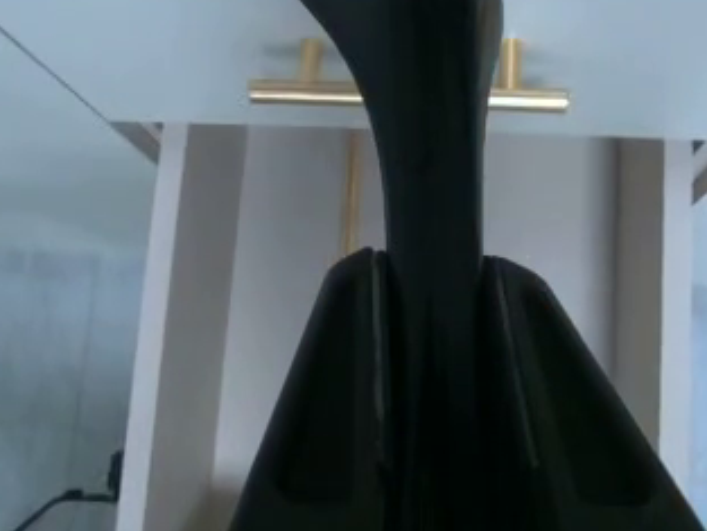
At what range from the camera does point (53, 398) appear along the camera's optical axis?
42.15 inches

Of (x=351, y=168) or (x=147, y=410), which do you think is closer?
(x=147, y=410)

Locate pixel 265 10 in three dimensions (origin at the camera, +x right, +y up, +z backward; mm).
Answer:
(-36, 105, -311)

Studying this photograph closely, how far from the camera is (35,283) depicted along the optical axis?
1099 mm

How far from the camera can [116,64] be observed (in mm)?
362

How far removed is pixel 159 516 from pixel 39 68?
0.975 feet

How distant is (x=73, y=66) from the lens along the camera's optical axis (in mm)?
364

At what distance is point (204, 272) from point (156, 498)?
0.170 meters

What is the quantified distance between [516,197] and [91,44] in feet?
1.308

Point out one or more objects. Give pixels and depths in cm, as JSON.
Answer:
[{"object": "open drawer", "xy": [265, 346], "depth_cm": 62.9}]

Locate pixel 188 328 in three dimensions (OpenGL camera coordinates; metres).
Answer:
(-0.121, -0.047, -0.542)

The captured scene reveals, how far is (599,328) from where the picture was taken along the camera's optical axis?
0.600 m

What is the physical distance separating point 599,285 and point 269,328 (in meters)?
0.281

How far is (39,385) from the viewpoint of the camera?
1.077 m

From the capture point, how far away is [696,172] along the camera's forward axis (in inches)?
20.15

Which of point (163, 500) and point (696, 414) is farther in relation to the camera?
point (696, 414)

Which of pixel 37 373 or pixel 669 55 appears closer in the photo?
pixel 669 55

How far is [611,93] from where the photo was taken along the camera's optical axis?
0.373 m
